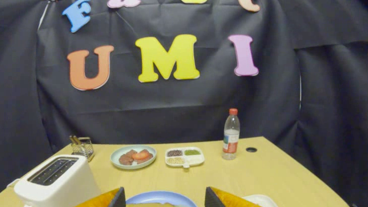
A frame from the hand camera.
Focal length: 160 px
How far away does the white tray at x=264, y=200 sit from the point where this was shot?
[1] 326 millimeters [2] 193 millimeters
1
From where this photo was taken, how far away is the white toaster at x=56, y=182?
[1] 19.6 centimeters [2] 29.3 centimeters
1
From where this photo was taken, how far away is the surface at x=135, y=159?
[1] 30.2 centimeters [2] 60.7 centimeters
2
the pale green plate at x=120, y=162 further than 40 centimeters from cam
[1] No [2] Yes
2
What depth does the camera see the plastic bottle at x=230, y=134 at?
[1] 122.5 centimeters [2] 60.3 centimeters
2
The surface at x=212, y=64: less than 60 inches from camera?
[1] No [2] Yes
2
